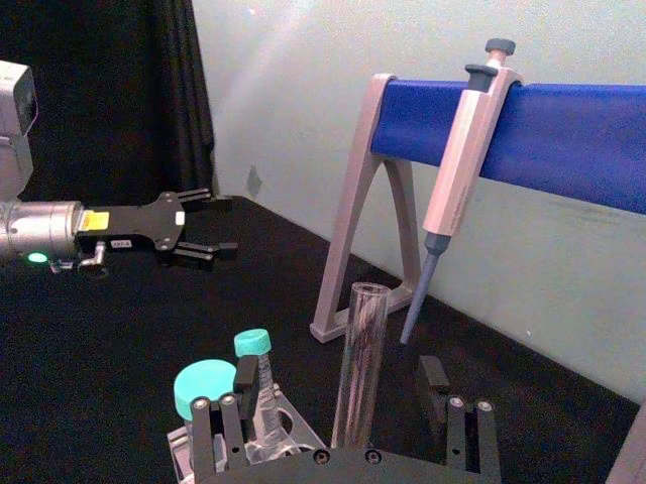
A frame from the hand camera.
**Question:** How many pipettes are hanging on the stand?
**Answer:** There is one pipette hanging on the stand.

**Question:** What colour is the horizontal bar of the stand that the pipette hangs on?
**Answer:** Dark blue

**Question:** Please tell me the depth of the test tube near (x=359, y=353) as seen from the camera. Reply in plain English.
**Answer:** The scene depth at the test tube near (x=359, y=353) is 7.0 in.

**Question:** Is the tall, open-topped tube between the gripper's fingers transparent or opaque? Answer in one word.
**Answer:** Transparent

